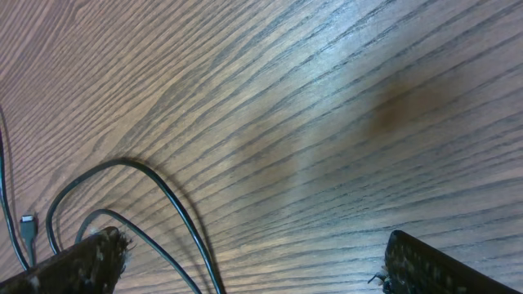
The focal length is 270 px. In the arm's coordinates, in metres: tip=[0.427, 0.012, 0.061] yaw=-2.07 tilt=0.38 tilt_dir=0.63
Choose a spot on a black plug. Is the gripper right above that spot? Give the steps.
Black plug: pixel (28, 223)
Going straight down, the gripper lands at: (298, 177)
Error right in the image ≈ -0.286 m
Error up in the image ≈ -0.096 m
Image right, in the arm's axes = (cos(yaw), sin(yaw)) = (cos(-2.07), sin(-2.07)) = (-0.479, -0.878)
Image up, in the arm's axes = (-sin(yaw), cos(yaw)) = (0.878, -0.479)
Move = error right × image right + error up × image up = -0.286 × (-0.479, -0.878) + (-0.096) × (0.878, -0.479) = (0.053, 0.297) m
New position = tip + move = (0.427, 0.012) + (0.053, 0.297) = (0.480, 0.309) m
Length of the move = √(0.053² + 0.297²) = 0.302 m
Lined up (within 0.02 m)? 0.302 ≥ 0.02, so no
